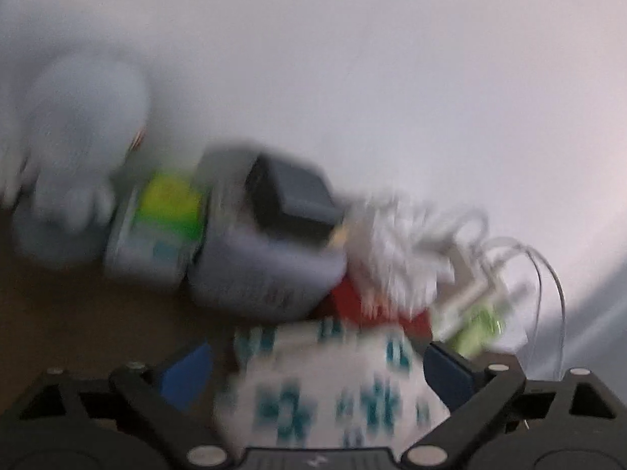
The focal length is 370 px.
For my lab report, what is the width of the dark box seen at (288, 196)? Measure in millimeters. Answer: 77 millimeters.
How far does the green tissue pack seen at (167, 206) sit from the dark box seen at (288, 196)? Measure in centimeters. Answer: 8.5 centimeters.
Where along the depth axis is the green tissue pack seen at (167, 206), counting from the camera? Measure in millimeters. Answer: 243 millimeters.
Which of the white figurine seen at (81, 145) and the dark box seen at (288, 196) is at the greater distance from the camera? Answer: The dark box.
